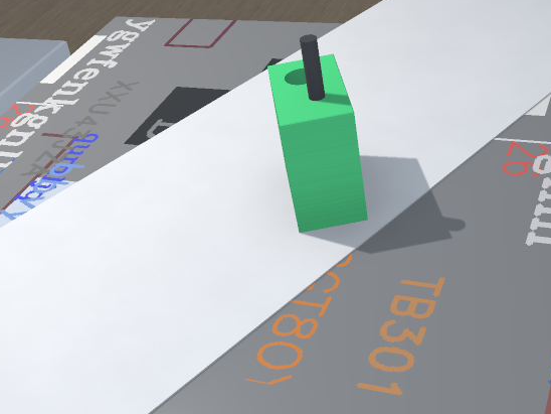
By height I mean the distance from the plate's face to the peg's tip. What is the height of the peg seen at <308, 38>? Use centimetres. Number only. 3.7
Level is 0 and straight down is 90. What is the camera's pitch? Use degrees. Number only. 35
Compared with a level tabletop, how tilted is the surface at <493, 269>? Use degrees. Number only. 0
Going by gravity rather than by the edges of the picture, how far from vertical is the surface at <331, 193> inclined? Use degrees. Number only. 0
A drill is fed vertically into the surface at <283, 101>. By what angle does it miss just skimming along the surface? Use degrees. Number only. 90
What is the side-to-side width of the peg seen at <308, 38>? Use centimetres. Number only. 1.0
